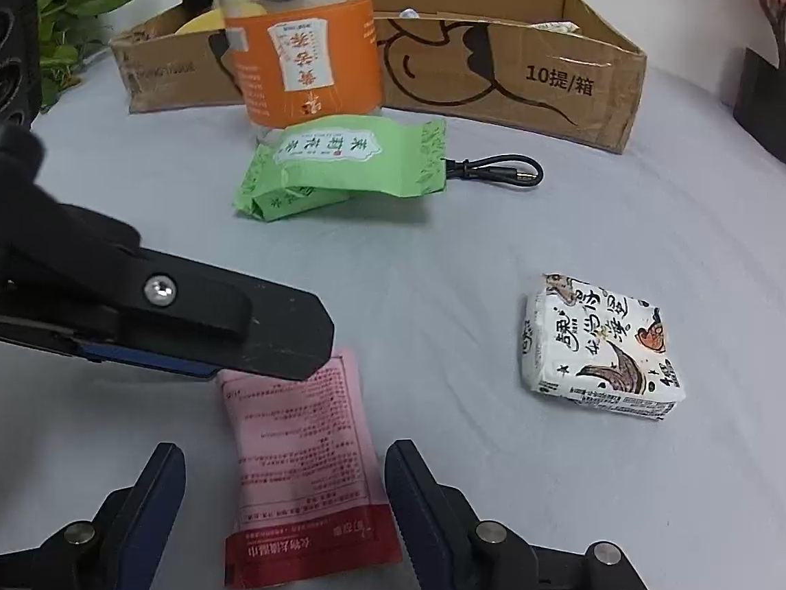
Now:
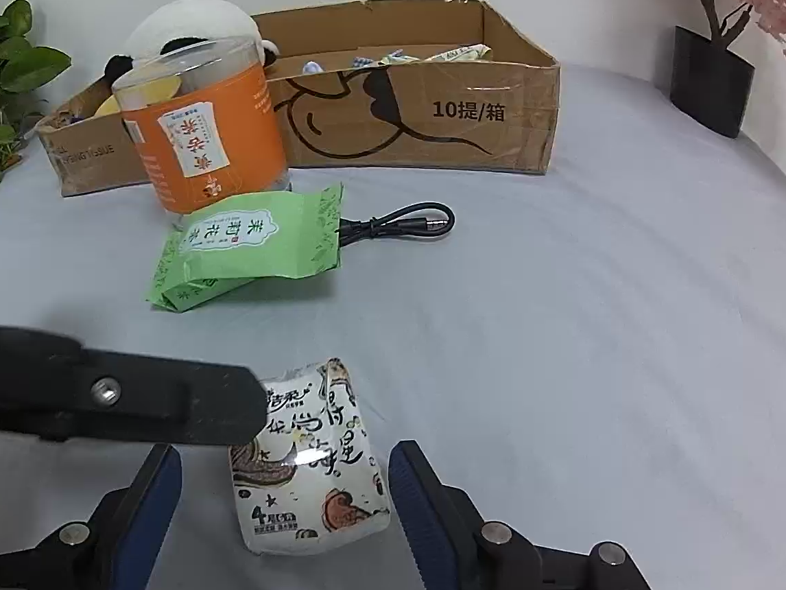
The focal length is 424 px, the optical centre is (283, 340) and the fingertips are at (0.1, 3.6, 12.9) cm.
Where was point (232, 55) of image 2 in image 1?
out of view
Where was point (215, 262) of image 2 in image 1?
[316, 171]
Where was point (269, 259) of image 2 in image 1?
[373, 175]
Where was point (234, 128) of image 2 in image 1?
[343, 50]
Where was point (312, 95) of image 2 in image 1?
[411, 38]
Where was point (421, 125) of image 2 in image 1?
[513, 85]
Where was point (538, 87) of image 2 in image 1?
[626, 70]
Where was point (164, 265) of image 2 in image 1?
[252, 174]
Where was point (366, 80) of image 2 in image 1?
[466, 33]
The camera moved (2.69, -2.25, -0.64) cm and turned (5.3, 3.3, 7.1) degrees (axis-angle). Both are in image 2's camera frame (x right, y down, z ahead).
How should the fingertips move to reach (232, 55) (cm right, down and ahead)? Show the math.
Same point in image 1: out of view, so can't triangulate
Estimated depth ≈ 16.9 cm
Right of the camera ≈ -2.4 cm
Down from the camera ≈ -13.7 cm
From the fingertips = (right, down, depth) - fingertips = (-2.4, -13.7, 16.9) - (0.1, 3.6, 12.9) = (-2.5, -17.3, 4.0) cm
Between the fingers? no
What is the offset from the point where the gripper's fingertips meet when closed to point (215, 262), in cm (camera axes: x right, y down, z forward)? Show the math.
Same point in image 1: (316, 171)
Lens distortion: small
With the camera's turn undone = (316, 171) rotated by (-5.3, -3.3, -7.1) degrees = (273, 214)
Disparity in x = 273 - 215 = 58 px
Pixels from centre = 273 - 283 = -10 px
Depth = (focal length × move right - pixels from centre × move ahead) / disparity = (424 × 2.69 - (-10) × (-0.64)) / 58 = (1140.56 - 6.4) / 58 = 1134.16 / 58 = 19.6 cm
Right of the camera = (x - centre x) × depth / focal length = (215 - 283) × 19.6 / 424 = -3.1 cm
Down from the camera = (y - centre y) × depth / focal length = (262 - 340) × 19.6 / 424 = -3.6 cm
From the fingertips = (right, down, depth) - fingertips = (-3.1, -3.6, 19.6) - (0.1, 3.6, 12.9) = (-3.2, -7.2, 6.7) cm
Between the fingers? no
